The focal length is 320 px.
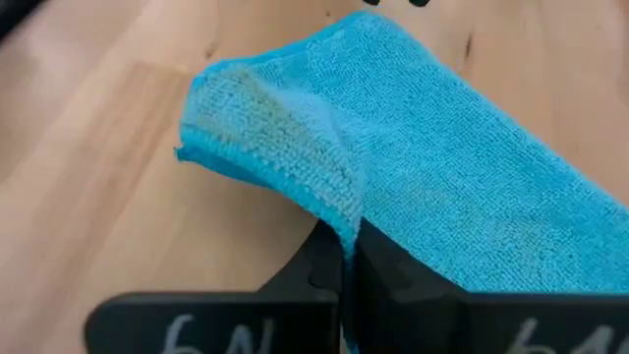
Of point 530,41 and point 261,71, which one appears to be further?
point 530,41

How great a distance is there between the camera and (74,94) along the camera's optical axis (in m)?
0.152

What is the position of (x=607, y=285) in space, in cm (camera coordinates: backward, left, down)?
(-13.1, -12.2, 4.5)

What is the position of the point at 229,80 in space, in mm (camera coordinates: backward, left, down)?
(-108, 29, -33)

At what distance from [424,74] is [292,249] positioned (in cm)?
10.3

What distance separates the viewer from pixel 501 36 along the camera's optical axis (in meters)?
0.208

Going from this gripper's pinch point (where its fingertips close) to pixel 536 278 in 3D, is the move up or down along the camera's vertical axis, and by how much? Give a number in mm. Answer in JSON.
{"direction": "down", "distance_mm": 23}

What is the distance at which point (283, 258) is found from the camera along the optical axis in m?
0.129

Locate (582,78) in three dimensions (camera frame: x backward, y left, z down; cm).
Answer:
(-19.9, -16.9, -6.3)

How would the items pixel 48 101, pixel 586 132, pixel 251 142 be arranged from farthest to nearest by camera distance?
pixel 586 132
pixel 48 101
pixel 251 142

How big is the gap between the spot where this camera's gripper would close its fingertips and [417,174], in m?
0.048

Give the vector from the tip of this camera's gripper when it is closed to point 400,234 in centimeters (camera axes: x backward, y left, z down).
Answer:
(-1.8, -2.4, 0.4)

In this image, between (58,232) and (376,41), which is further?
(376,41)

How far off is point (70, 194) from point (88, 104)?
1.81 inches

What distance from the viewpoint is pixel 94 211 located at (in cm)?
12.9

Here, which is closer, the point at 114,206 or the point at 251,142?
the point at 251,142

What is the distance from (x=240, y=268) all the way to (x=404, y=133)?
3.60 inches

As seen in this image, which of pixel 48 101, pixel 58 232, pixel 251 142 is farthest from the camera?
pixel 48 101

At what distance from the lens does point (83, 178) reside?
134 mm

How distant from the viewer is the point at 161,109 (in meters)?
0.153

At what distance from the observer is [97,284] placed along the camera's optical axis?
0.384 feet

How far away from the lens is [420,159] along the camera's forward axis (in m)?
0.141

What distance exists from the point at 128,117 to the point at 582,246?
8.26 inches

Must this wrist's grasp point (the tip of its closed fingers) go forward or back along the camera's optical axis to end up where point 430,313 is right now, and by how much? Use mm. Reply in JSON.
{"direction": "back", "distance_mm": 70}

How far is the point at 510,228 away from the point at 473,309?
11.9cm

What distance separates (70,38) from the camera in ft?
0.546

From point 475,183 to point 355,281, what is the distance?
85mm
